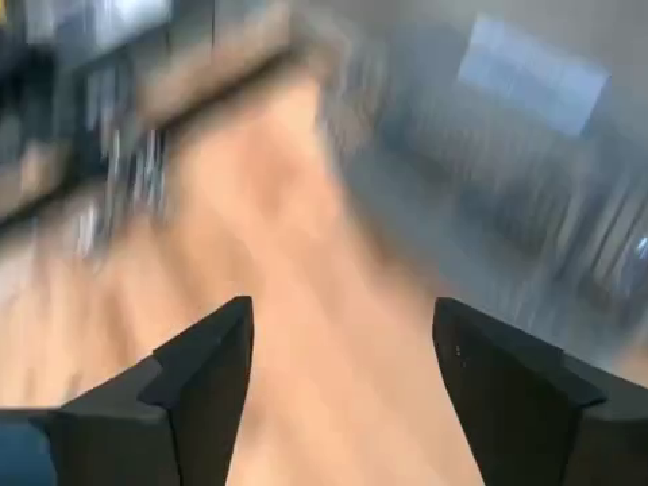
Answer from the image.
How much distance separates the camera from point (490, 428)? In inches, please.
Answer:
3.2 inches
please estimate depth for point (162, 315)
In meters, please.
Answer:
0.498 meters
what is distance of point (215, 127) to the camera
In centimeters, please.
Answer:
66.5 centimeters
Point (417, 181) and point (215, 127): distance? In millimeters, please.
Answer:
377 millimeters
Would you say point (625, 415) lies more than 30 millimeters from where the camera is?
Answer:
yes
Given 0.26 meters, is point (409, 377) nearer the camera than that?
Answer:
no
